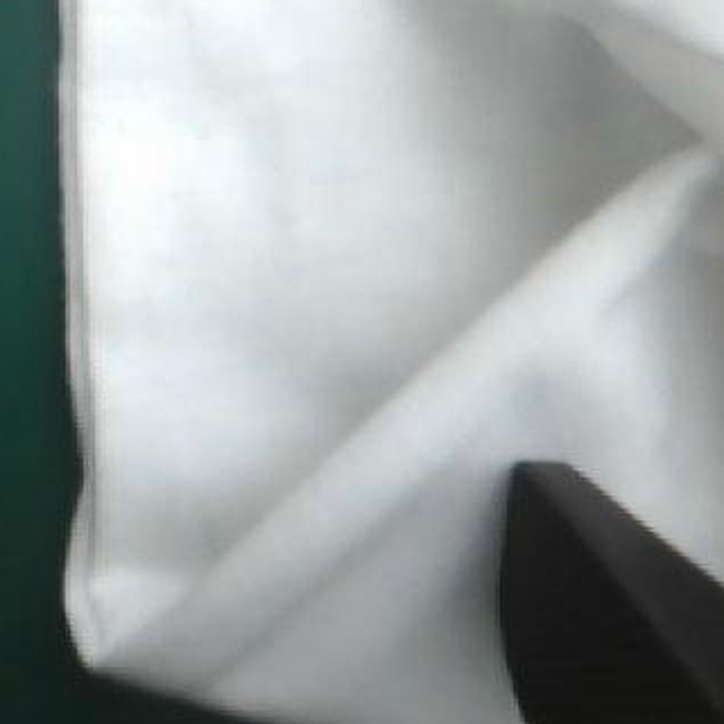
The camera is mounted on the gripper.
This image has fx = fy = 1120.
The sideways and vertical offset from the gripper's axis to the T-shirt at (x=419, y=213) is 2.1 cm right and 3.0 cm up.
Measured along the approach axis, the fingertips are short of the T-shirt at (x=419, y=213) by 2.0 cm.
